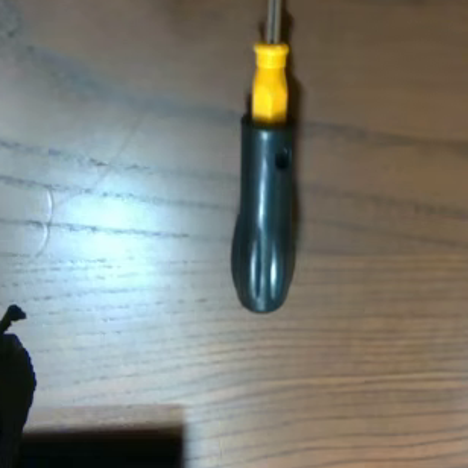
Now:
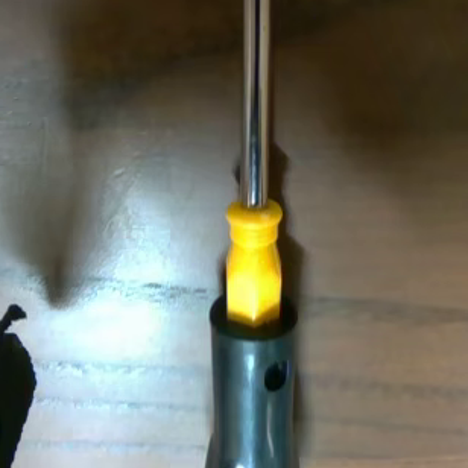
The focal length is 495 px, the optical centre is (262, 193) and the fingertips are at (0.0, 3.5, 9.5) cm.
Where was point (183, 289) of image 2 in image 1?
[221, 110]
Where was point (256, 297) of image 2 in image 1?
[271, 101]
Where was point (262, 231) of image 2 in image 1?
[276, 57]
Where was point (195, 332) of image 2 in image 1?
[227, 144]
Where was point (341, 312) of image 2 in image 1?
[325, 134]
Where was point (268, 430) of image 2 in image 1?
[276, 199]
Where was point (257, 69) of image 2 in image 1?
out of view
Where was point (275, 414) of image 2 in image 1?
[281, 187]
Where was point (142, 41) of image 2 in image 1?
out of view
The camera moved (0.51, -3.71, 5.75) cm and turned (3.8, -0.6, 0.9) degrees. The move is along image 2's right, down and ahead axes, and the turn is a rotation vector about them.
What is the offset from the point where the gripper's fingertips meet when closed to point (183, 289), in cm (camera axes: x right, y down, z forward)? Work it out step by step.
Same point in image 1: (221, 110)
Lens distortion: small
Corrected for the turn = (221, 110) rotated by (-3.8, 0.6, -0.9) degrees = (226, 144)
Shift in y = 144 - 289 = -145 px
Pixels from centre = 144 - 193 = -49 px
Depth = (focal length * move down - pixels from centre * move ahead) / shift = (495 * (-3.71) - (-49) * 5.75) / (-145) = (-1836.45 - (-281.75)) / (-145) = -1554.7 / (-145) = 10.7 cm
Right of the camera = (x - centre x) * depth / focal length = (183 - 262) * 10.7 / 495 = -1.7 cm
Down from the camera = (y - centre y) * depth / focal length = (289 - 193) * 10.7 / 495 = 2.1 cm
From the fingertips = (right, down, depth) - fingertips = (-1.7, 2.1, 10.7) - (0.0, 3.5, 9.5) = (-1.7, -1.4, 1.2) cm
Between the fingers? no
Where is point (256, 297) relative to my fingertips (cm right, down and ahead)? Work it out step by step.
Same point in image 1: (271, 101)
Lens distortion: small
Corrected for the turn = (271, 101) rotated by (-3.8, 0.6, -0.9) degrees = (275, 134)
Shift in y = 134 - 297 = -163 px
Pixels from centre = 134 - 193 = -59 px
Depth = (focal length * move down - pixels from centre * move ahead) / shift = (495 * (-3.71) - (-59) * 5.75) / (-163) = (-1836.45 - (-339.25)) / (-163) = -1497.2 / (-163) = 9.2 cm
Right of the camera = (x - centre x) * depth / focal length = (256 - 262) * 9.2 / 495 = -0.1 cm
Down from the camera = (y - centre y) * depth / focal length = (297 - 193) * 9.2 / 495 = 1.9 cm
From the fingertips = (right, down, depth) - fingertips = (-0.1, 1.9, 9.2) - (0.0, 3.5, 9.5) = (-0.1, -1.6, -0.3) cm
Between the fingers? maybe
